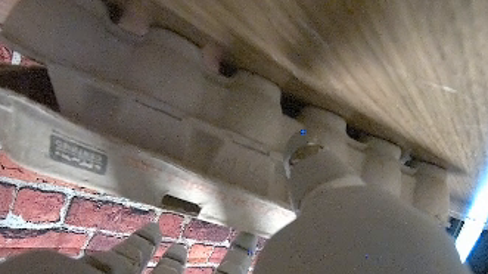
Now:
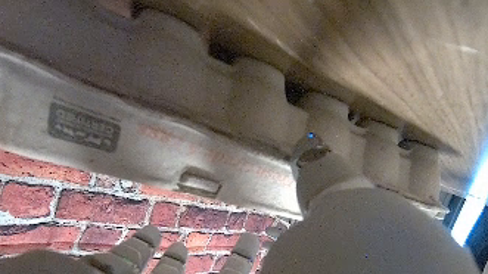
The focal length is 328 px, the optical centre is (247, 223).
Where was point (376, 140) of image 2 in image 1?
[376, 155]
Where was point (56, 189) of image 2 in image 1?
[68, 196]
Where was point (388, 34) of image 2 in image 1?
[388, 72]
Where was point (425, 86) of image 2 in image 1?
[419, 113]
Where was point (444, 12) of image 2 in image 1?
[431, 59]
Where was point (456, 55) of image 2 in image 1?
[442, 90]
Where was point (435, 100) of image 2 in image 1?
[428, 125]
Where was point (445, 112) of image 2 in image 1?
[438, 136]
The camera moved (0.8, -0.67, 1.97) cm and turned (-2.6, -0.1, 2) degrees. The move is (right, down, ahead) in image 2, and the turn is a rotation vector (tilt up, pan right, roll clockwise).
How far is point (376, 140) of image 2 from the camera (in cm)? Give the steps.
Same point in image 1: (376, 155)
Lens distortion: small, but non-square pixels can throw off triangulation
Estimated depth ≈ 18.3 cm
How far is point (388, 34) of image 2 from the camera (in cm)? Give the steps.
Same point in image 1: (388, 72)
Lens distortion: small, but non-square pixels can throw off triangulation
Estimated depth ≈ 8.8 cm
